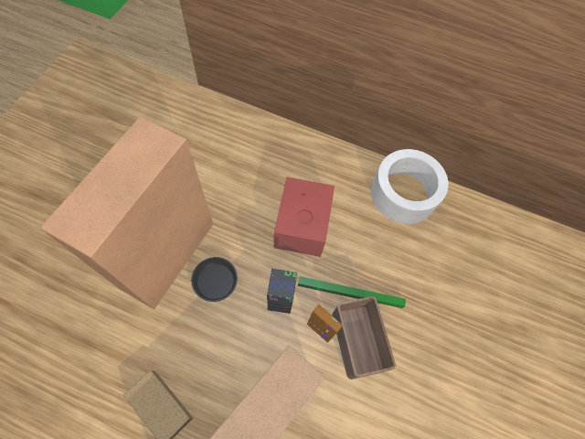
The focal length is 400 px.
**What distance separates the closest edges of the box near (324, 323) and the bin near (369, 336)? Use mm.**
approx. 6 mm

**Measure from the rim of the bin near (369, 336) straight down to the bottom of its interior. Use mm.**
approx. 49 mm

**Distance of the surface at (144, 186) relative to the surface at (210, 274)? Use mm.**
approx. 216 mm

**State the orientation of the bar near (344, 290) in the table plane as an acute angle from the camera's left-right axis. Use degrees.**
approx. 12 degrees

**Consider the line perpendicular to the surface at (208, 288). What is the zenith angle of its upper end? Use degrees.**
approx. 0 degrees

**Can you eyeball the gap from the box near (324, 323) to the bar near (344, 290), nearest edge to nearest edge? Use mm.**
approx. 40 mm

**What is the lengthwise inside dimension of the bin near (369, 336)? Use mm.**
approx. 85 mm

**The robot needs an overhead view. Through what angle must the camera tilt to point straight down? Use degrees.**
approx. 25 degrees

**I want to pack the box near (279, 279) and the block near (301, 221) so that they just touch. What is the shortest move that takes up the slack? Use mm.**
approx. 57 mm

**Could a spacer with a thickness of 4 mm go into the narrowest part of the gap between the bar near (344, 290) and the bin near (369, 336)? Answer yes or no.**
yes

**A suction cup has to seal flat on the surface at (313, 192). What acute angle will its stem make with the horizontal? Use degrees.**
approx. 90 degrees

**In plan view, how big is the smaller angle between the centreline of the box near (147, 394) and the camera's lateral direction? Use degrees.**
approx. 45 degrees

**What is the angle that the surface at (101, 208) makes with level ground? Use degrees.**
approx. 0 degrees

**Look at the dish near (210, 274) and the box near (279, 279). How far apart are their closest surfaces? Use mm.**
approx. 47 mm

